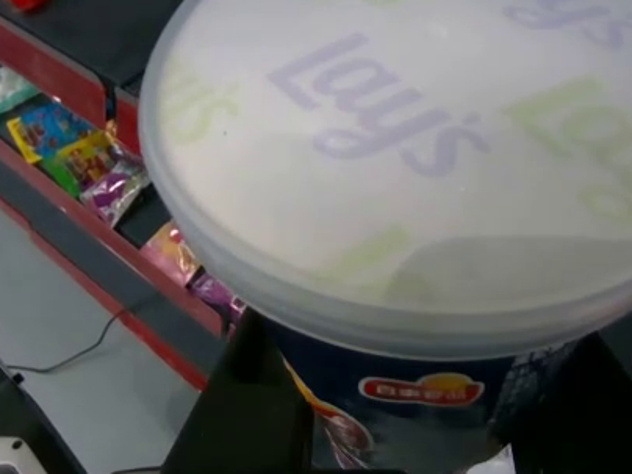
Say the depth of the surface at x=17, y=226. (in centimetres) The surface at x=17, y=226 sits about 150.3 centimetres away.
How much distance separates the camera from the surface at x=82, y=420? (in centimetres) Depth: 121.0 centimetres.
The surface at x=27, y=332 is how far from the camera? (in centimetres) 133.1 centimetres.
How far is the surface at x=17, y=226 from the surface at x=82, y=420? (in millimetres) The distance is about 609 millimetres.
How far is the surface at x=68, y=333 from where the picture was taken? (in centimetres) Around 131.5 centimetres.
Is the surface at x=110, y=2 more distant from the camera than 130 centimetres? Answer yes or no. No
